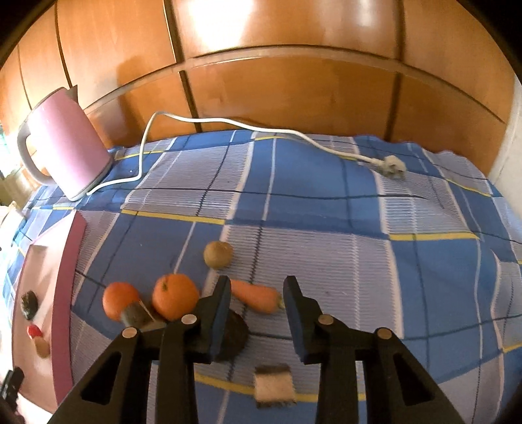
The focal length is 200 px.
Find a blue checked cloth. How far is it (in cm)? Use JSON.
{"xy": [421, 255], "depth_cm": 16.1}
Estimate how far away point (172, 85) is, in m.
0.301
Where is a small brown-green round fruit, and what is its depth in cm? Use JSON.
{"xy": [218, 253], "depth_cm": 17.3}
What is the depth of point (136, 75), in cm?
27.5
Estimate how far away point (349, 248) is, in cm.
18.1
